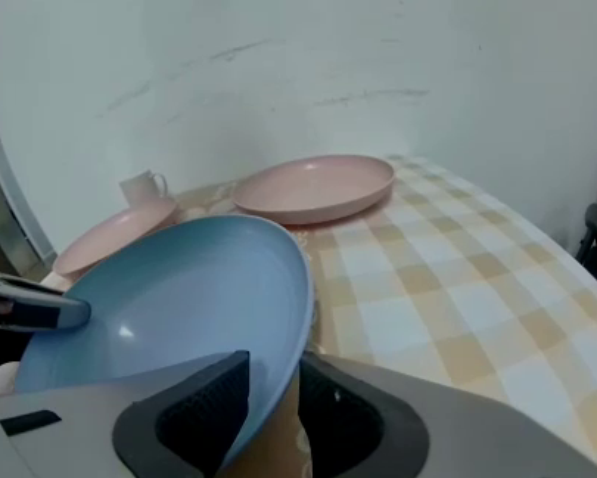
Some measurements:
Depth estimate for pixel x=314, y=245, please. 0.236 meters
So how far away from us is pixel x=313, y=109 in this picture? 0.455 meters
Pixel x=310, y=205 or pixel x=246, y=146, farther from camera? Pixel x=246, y=146
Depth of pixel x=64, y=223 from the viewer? 0.576 meters
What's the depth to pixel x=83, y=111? 0.404 meters
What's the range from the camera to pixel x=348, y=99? 0.444 meters
